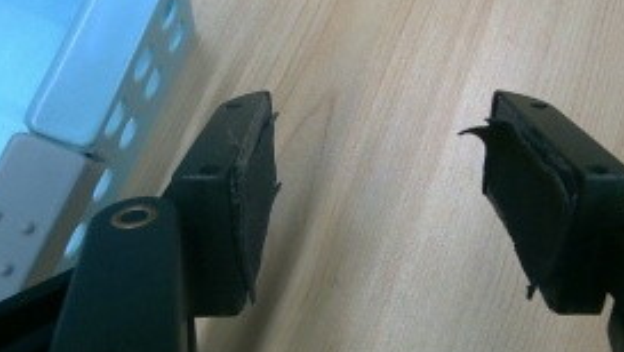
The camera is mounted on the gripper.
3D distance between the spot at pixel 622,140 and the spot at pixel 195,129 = 15.2 centimetres
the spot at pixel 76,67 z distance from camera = 7.7 centimetres
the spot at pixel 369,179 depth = 16.3 centimetres
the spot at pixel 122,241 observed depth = 7.0 centimetres
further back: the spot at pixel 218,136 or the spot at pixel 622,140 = the spot at pixel 622,140
